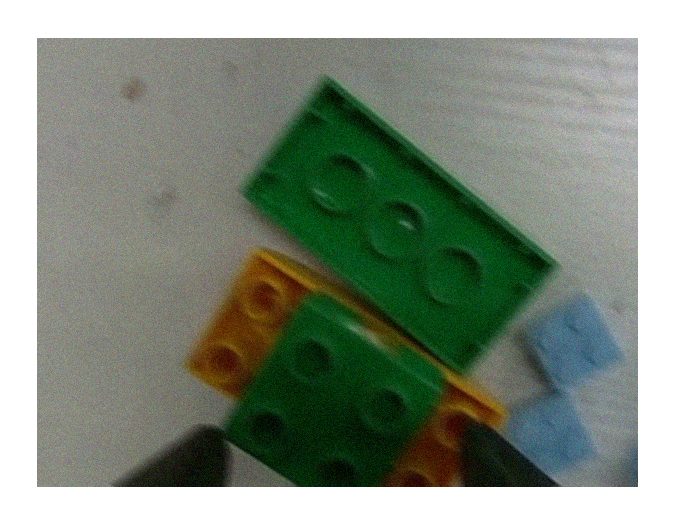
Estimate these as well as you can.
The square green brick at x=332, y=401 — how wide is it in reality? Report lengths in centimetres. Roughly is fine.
approximately 3 cm

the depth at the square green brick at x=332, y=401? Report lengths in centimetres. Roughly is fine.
approximately 14 cm

